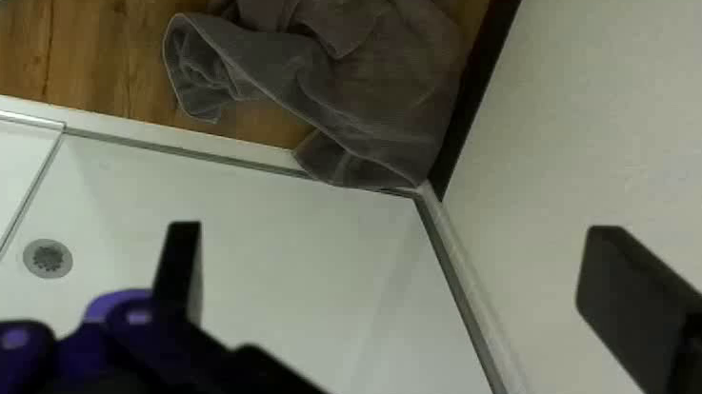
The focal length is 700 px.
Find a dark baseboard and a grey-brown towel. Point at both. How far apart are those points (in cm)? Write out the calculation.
Dark baseboard: at (504, 11), depth ≈ 133.1 cm
Grey-brown towel: at (362, 29), depth ≈ 131.8 cm
Offset across the image ≈ 27.4 cm
Depth offset = 133.1 - 131.8 = 1.3 cm
Total distance = √(offset across the image² + depth offset²) = √(27.4² + 1.3²) = 27.4 cm
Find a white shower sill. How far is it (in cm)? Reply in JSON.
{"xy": [152, 134], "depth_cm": 146.6}
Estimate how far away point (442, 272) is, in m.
1.38
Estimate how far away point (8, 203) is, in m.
1.30
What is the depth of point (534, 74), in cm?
117.2
